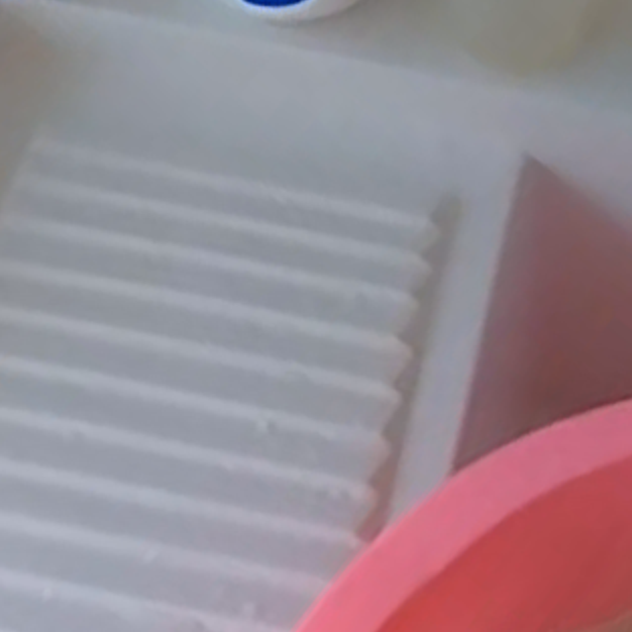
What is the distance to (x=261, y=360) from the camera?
583 mm

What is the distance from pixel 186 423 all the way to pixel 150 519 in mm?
41

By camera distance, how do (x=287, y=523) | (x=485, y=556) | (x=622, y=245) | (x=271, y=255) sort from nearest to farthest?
(x=485, y=556) < (x=287, y=523) < (x=271, y=255) < (x=622, y=245)

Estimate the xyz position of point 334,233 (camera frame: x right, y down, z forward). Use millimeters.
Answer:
(8, -37, 615)

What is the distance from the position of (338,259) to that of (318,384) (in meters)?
0.062

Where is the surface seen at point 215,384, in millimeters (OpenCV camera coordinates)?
(-41, 28, 579)

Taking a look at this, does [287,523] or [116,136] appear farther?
[116,136]

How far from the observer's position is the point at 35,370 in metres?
0.582

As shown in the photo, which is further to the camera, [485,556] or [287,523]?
[287,523]

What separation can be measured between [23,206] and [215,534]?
0.574ft

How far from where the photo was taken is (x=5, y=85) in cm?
62.5

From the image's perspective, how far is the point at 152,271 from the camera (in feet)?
1.998

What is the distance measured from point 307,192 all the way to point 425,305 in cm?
8.1

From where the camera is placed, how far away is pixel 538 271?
2.527 feet

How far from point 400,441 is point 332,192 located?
126 millimetres

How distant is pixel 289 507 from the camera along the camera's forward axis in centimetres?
55.1

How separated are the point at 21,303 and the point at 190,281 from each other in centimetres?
7.1

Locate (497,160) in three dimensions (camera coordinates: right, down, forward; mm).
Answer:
(82, -71, 623)

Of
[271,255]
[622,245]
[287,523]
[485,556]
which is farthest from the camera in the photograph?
[622,245]

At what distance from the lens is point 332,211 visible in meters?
0.624

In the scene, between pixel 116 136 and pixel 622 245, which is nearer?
pixel 116 136

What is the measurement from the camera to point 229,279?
0.605 m

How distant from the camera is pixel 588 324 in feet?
2.524
